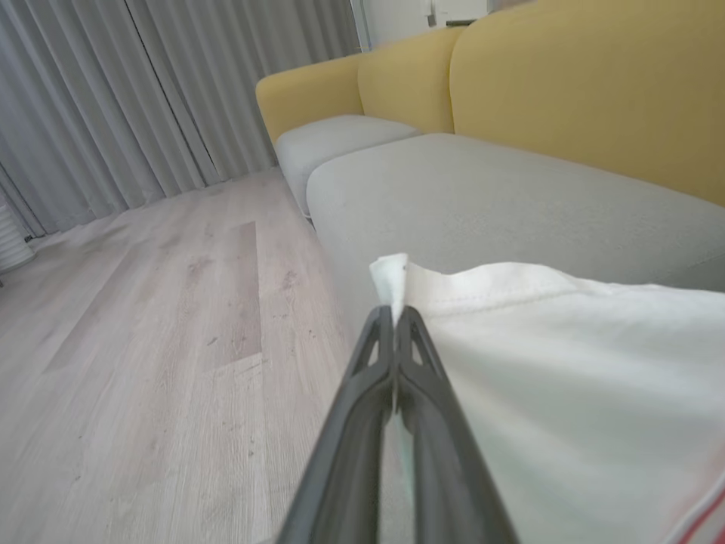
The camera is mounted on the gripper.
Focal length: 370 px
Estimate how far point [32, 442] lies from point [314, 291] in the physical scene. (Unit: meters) 0.83 m
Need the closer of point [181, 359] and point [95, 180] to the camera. point [181, 359]
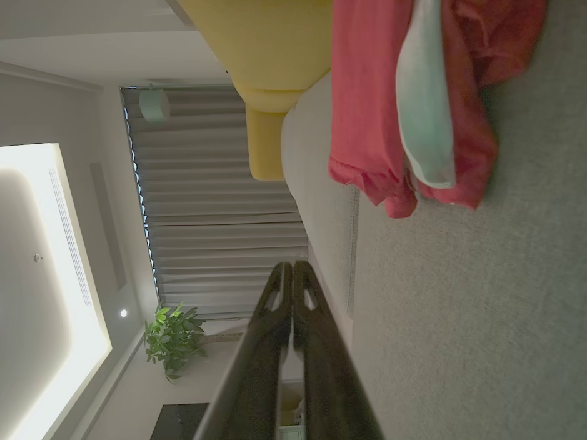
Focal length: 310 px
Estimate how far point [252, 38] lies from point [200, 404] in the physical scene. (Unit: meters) 2.97 m
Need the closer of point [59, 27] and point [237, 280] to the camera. point [59, 27]
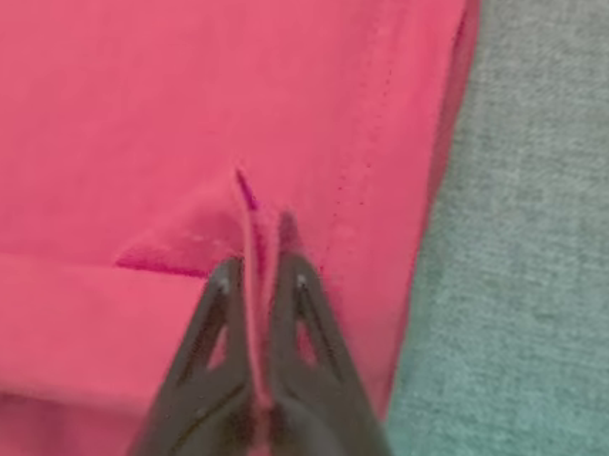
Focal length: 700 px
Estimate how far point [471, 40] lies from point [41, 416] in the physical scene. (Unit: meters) 0.11 m
